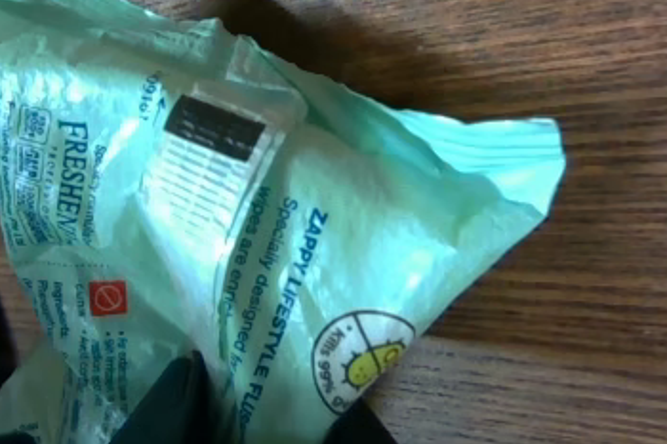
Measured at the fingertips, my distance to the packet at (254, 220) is 1.4 inches.
